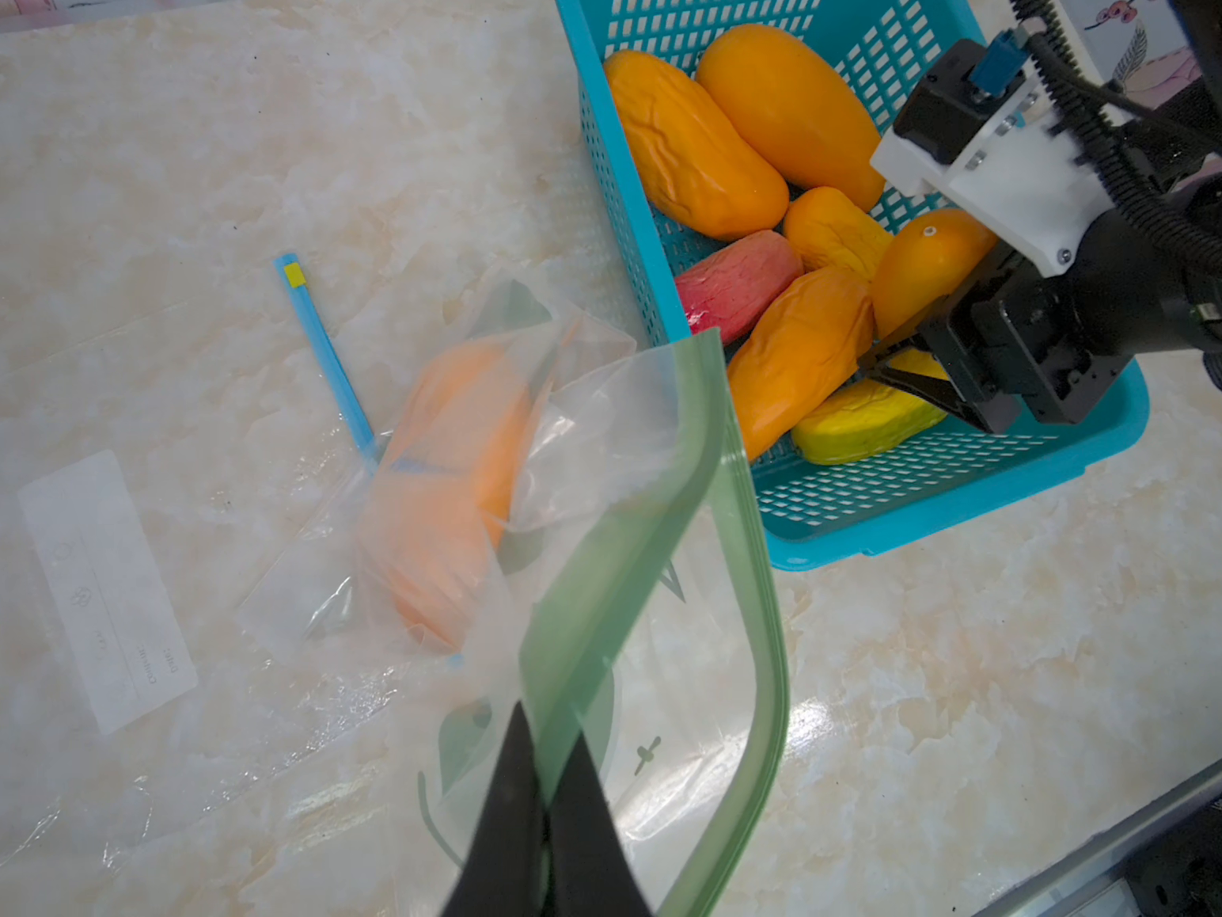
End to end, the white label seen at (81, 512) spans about 0.137 meters.
